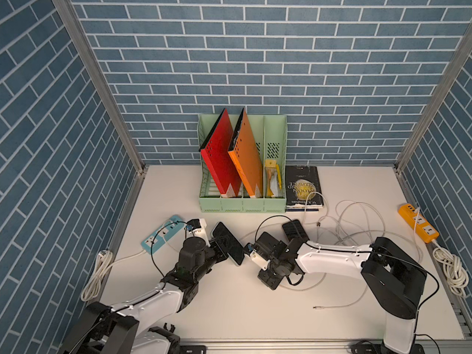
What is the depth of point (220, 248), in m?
0.776
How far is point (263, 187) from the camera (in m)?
1.040
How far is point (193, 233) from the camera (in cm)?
78.5
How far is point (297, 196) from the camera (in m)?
1.092
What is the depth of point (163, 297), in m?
0.579
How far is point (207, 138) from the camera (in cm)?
88.7
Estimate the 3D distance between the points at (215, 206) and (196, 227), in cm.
26.2
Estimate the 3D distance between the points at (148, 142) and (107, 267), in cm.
52.7
